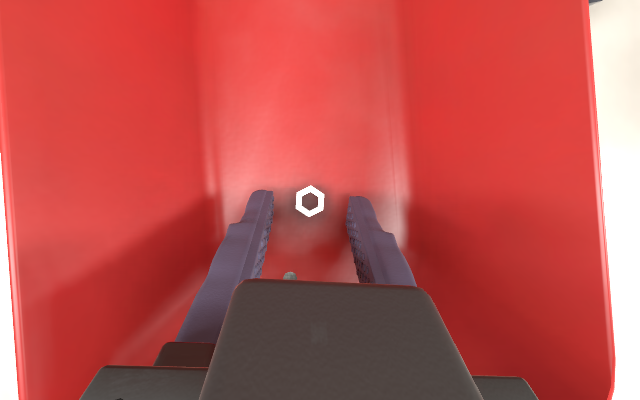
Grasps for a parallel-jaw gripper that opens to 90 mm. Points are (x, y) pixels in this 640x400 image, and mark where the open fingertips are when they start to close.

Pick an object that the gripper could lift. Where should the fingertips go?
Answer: [[282, 203], [334, 199]]

